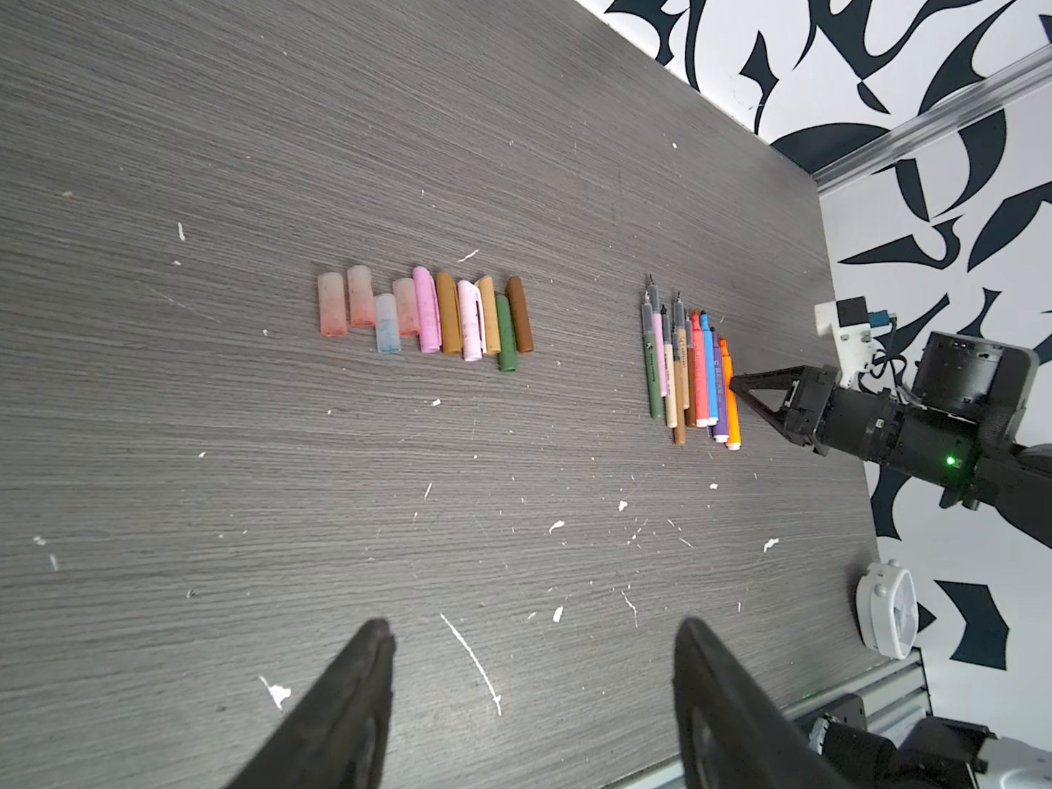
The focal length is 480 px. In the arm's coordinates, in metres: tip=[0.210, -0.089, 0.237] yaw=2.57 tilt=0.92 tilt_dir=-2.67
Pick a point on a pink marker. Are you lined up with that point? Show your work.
Pink marker: pixel (429, 315)
Spot straight below the gripper: (301, 575)
Gap right in the image: about 0.062 m
Gap up in the image: about 0.161 m
Image right, in the arm's axes = (cos(yaw), sin(yaw)) = (cos(2.57), sin(2.57)) = (-0.841, 0.541)
Image up, in the arm's axes = (-sin(yaw), cos(yaw)) = (-0.541, -0.841)
Move = gap right * image right + gap up * image up = 0.062 * (-0.841, 0.541) + 0.161 * (-0.541, -0.841) = (-0.139, -0.102) m
Goal = tip + move = (0.210, -0.089) + (-0.139, -0.102) = (0.071, -0.191) m
Distance to move = sqrt((-0.139)^2 + (-0.102)^2) = 0.172 m
Lined up (within 0.02 m)? 0.172 >= 0.02, so no
